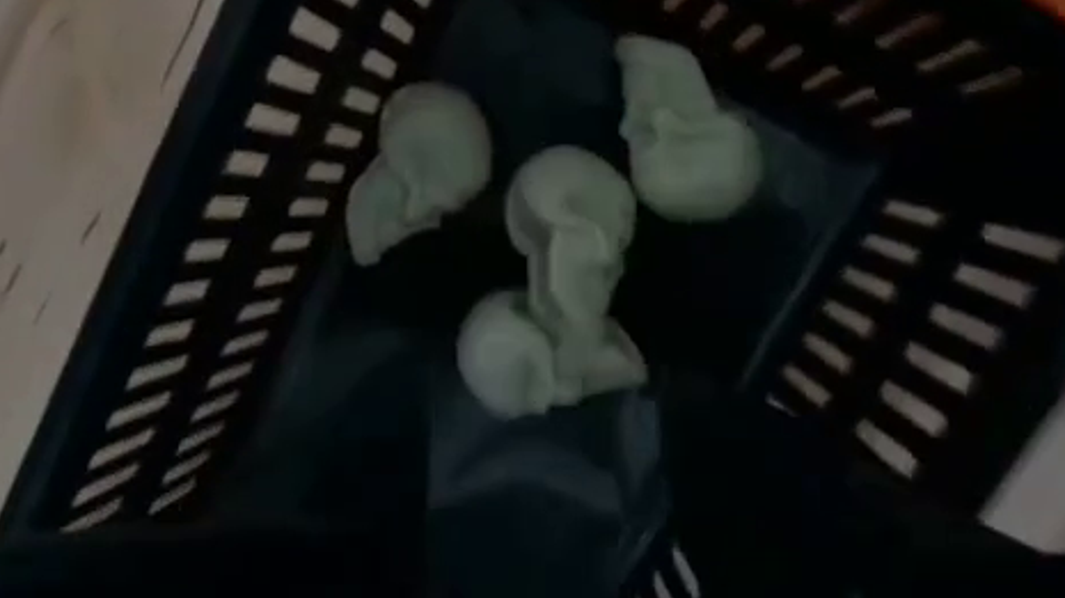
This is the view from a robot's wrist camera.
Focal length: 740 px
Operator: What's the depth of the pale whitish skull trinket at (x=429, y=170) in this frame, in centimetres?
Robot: 12.5 cm from the camera.
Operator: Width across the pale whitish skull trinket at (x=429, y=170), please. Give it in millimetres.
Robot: Looks like 17 mm.
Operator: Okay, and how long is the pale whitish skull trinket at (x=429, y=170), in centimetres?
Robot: It's 2.8 cm long.
